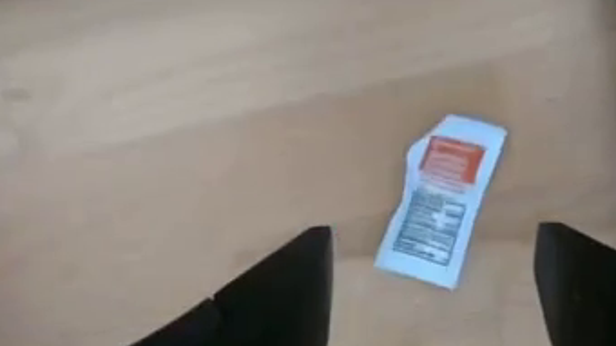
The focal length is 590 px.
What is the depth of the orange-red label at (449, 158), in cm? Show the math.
True size ≈ 2.0 cm
Endpoints: (424, 152), (478, 166)
Size in the image = sqrt((478 - 424)^2 + (166 - 152)^2) = 56 px
Depth = focal length * true size / size in the image = 590 * 2.0 / 56 = 21.1 cm
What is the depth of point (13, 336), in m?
0.226
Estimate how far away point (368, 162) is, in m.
0.213
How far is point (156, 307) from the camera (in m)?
0.224
